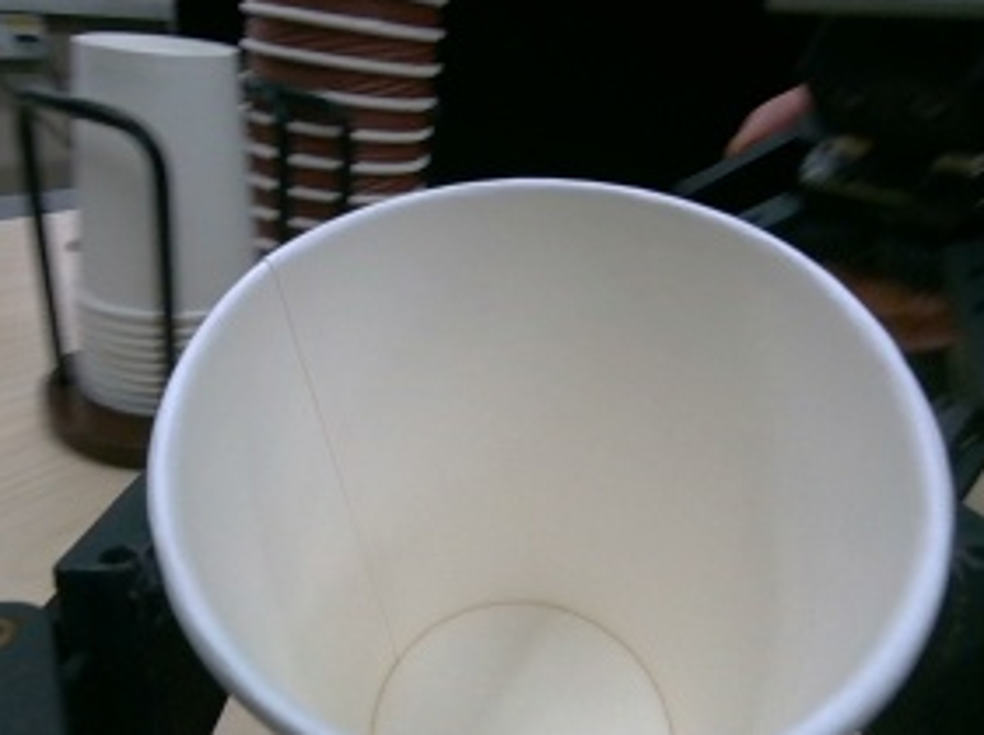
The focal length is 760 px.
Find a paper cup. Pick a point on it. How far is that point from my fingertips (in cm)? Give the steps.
Where the fingertips would meet: at (517, 456), depth ≈ 11.2 cm
Paper cup: at (555, 495), depth ≈ 11.5 cm
Forward = object depth - fingertip depth = 11.5 - 11.2 = 0.3 cm
Right of the fingertips ≈ 0.6 cm
Down from the fingertips ≈ 0.6 cm
Straight-line distance = √(forward² + right² + down²) = √(0.3² + 0.6² + 0.6²) = 0.9 cm
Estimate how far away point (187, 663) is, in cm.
7.8
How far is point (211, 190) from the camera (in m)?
0.27
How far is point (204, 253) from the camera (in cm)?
27.7
